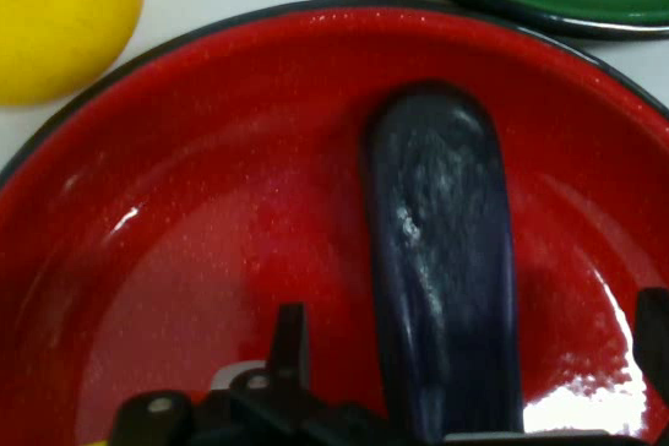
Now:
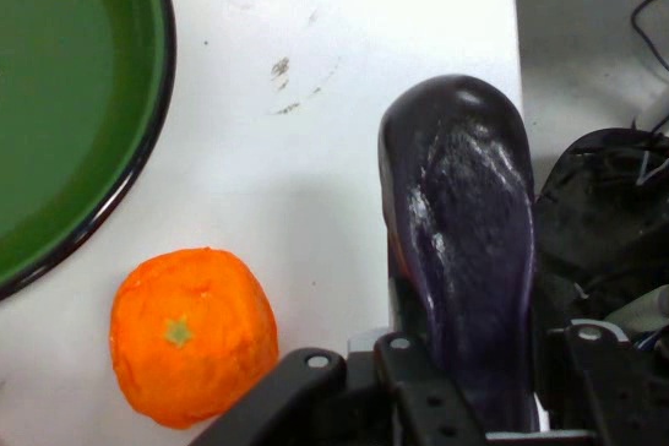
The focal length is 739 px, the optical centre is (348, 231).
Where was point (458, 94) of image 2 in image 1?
moved
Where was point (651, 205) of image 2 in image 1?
out of view
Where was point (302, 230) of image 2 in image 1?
out of view
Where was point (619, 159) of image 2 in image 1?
out of view
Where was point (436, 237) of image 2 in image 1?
moved
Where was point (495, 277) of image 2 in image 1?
moved
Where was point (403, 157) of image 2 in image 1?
moved
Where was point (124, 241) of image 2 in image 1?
out of view
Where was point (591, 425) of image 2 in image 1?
on the gripper
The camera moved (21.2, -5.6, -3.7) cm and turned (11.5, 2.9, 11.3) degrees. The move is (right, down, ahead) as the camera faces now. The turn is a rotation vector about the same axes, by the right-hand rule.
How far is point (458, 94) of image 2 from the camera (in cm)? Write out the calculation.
In image 1: it moved, so can't triangulate
Depth ≈ 17.9 cm
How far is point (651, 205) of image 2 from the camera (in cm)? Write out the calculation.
In image 1: out of view, so can't triangulate
Depth ≈ 74.3 cm
